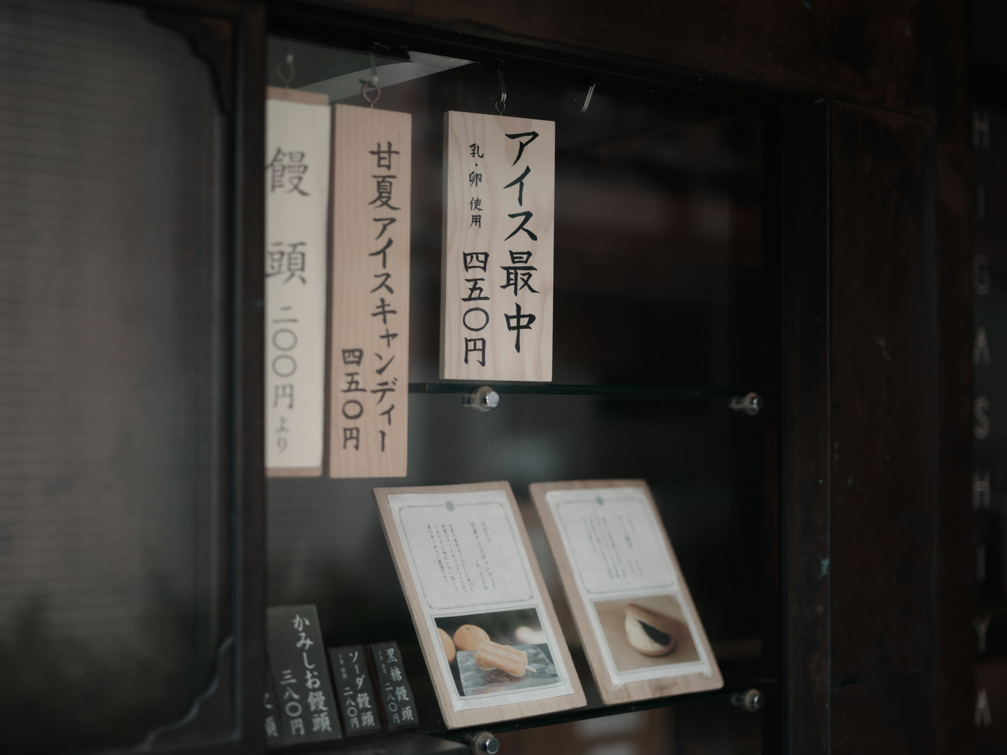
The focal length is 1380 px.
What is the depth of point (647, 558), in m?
1.177
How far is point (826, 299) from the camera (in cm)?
113.1
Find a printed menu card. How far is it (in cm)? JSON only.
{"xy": [478, 603], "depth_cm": 107.9}
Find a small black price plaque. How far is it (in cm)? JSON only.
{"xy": [301, 675], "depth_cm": 100.1}
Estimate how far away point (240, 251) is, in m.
0.895
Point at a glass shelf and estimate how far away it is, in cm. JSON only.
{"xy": [587, 389], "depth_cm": 112.6}
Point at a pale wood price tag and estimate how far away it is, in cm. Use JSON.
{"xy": [296, 280], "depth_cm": 96.7}
